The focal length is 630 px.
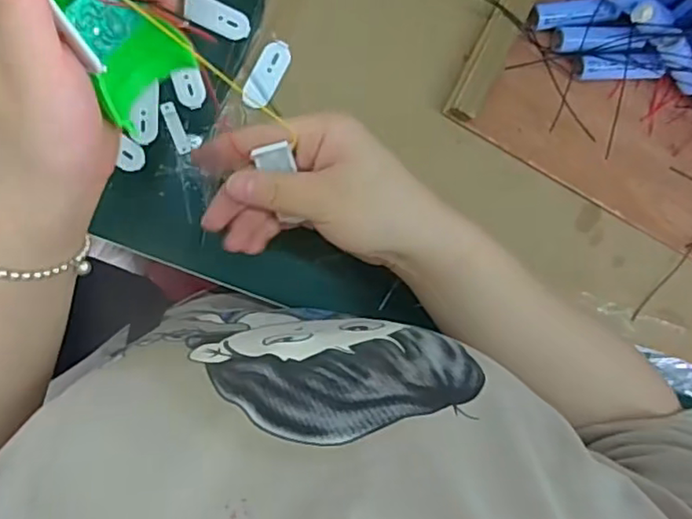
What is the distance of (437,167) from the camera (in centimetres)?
47.0

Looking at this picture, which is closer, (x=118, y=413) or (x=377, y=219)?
(x=118, y=413)

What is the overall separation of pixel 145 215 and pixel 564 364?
293mm

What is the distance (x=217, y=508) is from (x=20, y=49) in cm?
18.3

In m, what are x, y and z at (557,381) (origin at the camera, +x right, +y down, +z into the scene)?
(0.124, 0.072, 0.378)

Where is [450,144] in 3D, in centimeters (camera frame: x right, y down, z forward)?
(7.7, -8.6, 47.1)

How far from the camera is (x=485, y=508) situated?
229 mm

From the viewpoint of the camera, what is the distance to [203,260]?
449 millimetres

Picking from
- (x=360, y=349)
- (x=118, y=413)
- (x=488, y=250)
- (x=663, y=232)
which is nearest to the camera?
(x=118, y=413)

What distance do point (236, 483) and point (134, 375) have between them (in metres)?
0.09

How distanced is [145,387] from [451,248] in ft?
0.58

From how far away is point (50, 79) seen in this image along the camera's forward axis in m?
0.23

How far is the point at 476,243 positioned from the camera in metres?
0.36

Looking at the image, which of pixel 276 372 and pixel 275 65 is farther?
pixel 275 65

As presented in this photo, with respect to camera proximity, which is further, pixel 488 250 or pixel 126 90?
pixel 488 250

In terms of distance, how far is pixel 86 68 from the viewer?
25.0cm

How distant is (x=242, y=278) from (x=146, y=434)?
21.2 cm

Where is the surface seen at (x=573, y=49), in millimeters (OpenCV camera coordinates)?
(163, -151, 461)

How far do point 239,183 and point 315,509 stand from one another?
171 mm

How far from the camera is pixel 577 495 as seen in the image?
0.812 ft

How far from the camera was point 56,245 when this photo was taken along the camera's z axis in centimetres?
28.6

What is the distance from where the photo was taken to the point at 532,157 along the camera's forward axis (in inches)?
18.78

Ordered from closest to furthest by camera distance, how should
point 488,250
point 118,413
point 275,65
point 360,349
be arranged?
point 118,413, point 360,349, point 488,250, point 275,65
